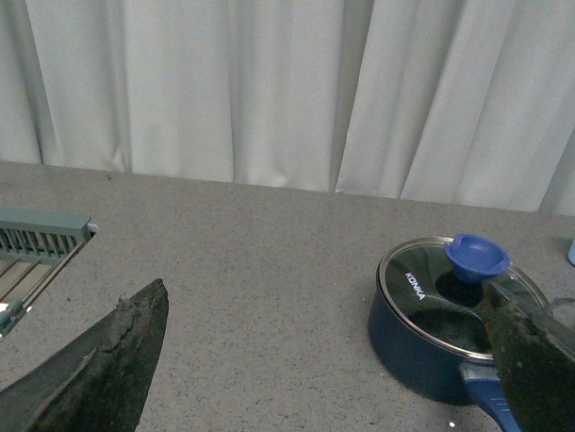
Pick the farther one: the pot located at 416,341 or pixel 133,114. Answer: Pixel 133,114
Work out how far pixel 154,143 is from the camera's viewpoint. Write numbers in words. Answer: Seventy-one centimetres
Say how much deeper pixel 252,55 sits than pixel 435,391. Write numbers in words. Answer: Twenty-six centimetres
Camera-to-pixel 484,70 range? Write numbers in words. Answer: Fifty-eight centimetres
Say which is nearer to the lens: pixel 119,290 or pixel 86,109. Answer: Pixel 119,290
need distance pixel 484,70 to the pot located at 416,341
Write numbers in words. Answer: Forty-five centimetres
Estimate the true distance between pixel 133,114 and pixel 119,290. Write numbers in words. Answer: Thirty-five centimetres
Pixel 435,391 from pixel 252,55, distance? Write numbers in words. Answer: Fifty-four centimetres
